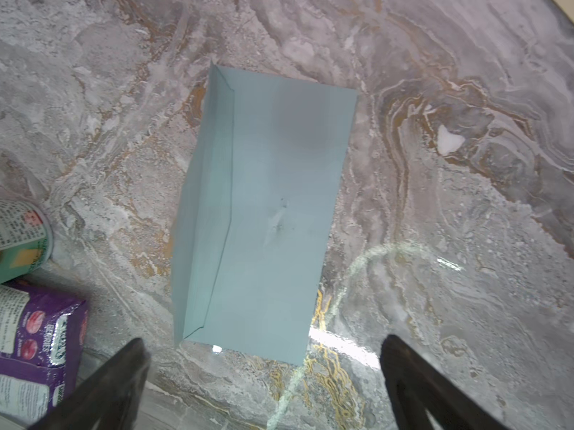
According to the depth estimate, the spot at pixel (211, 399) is 22.6 cm from the camera.
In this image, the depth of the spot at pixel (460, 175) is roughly 19.7 cm.
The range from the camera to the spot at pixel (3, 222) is 16.4 cm.
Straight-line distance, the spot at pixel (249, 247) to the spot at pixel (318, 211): 6.4 cm.
